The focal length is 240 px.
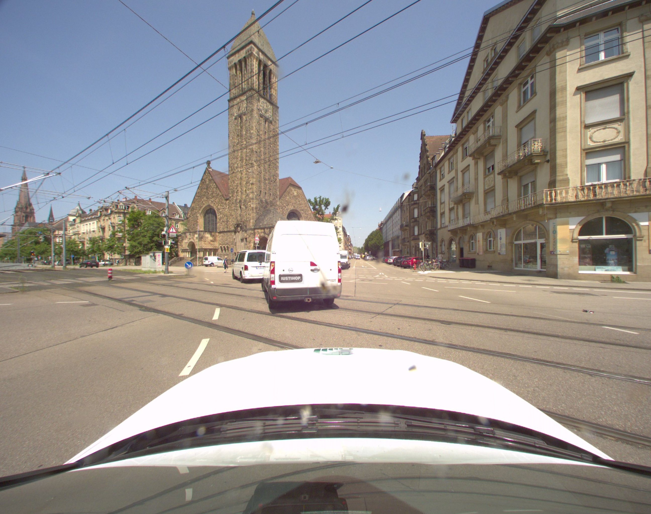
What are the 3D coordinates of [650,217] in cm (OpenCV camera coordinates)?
(1744, -202, 1327)

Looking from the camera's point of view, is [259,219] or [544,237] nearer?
[544,237]

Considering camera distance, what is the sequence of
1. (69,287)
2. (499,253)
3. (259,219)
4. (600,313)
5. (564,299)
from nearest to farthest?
(600,313)
(564,299)
(69,287)
(499,253)
(259,219)

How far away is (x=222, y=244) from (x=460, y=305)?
162 feet

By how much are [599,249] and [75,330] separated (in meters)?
26.1

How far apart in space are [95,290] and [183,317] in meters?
9.36

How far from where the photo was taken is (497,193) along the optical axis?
71.5 ft

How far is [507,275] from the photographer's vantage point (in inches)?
700

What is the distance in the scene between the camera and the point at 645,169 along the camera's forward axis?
1338 centimetres

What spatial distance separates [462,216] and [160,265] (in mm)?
34351

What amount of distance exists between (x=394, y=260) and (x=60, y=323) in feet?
131

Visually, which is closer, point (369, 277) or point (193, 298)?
point (193, 298)

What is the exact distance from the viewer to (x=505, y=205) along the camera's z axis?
20430 mm

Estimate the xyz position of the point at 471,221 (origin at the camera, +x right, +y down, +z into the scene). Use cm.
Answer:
(1563, -367, 2701)

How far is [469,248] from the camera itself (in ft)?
89.6

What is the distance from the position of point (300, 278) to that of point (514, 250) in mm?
20637

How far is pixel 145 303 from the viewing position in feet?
26.8

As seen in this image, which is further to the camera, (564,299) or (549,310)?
(564,299)

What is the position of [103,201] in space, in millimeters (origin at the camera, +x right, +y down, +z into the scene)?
(-17165, -4080, 18472)

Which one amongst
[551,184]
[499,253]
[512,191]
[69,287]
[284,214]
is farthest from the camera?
[284,214]

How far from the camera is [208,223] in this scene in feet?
173

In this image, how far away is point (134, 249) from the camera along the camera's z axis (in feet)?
202

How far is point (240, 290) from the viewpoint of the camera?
11.2 m
